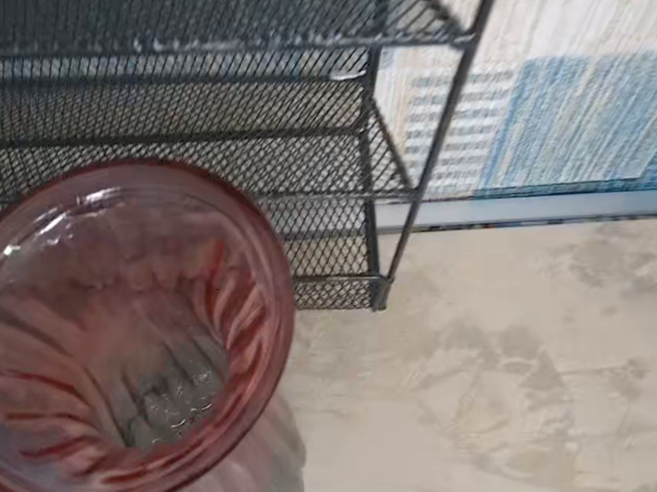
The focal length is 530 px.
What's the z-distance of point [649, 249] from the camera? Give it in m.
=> The camera is 0.402m from point [649, 249].
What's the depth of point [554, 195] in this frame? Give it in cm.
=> That's 43.3cm.
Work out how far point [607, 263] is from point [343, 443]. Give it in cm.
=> About 22.7cm, straight-line.
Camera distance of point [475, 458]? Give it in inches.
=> Point [475, 458] sits about 12.6in away.
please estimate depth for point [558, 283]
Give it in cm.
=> 38.6cm from the camera.
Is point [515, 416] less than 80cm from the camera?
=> Yes
